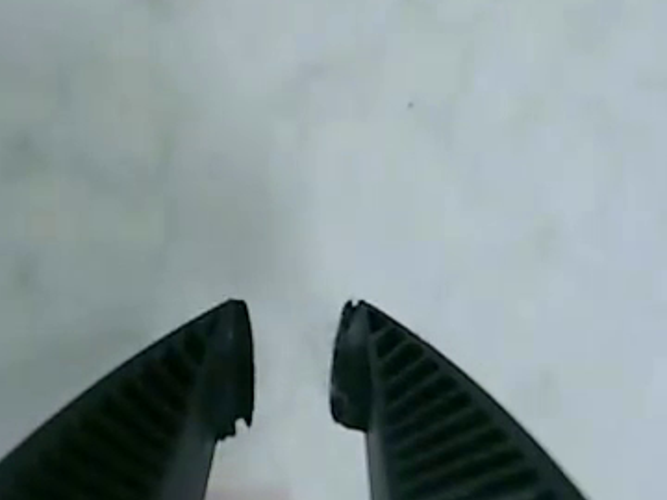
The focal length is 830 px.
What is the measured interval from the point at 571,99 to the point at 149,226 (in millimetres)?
94

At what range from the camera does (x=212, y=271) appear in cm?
17.2

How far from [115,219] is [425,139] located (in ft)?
0.22

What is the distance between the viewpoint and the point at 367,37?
0.17m

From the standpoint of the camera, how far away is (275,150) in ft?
0.56

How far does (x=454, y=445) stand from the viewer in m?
0.10

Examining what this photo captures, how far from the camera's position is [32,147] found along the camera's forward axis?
0.16 meters

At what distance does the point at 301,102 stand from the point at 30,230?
5.9 cm

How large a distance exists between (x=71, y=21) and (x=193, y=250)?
0.05 meters

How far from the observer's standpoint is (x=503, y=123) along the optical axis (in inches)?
7.09

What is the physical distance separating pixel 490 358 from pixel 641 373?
4.1cm

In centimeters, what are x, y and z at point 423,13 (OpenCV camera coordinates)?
(1.8, -4.8, 17.0)

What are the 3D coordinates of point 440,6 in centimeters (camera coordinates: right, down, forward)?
(2.2, -5.0, 17.0)

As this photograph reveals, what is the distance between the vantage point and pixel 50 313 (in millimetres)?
166

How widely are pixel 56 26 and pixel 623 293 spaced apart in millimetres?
137

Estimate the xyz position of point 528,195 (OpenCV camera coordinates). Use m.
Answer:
(0.043, -0.012, 0.186)

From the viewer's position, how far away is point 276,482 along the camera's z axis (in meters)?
0.19

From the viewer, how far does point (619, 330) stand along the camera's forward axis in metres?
0.20
